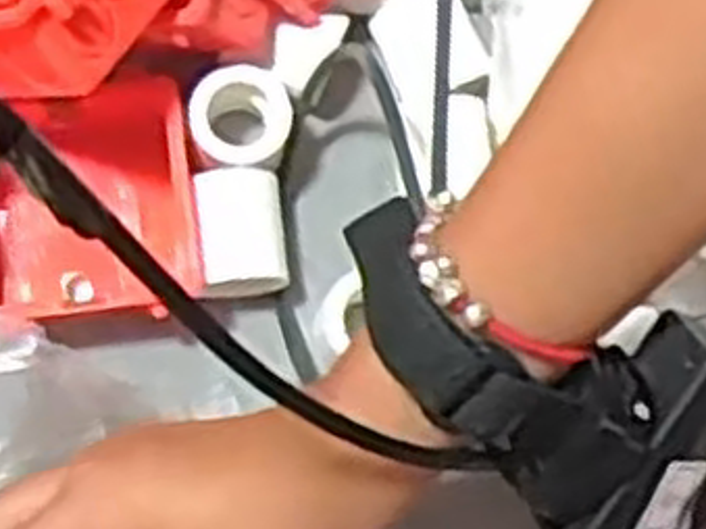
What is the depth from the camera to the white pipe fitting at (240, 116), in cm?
53.7
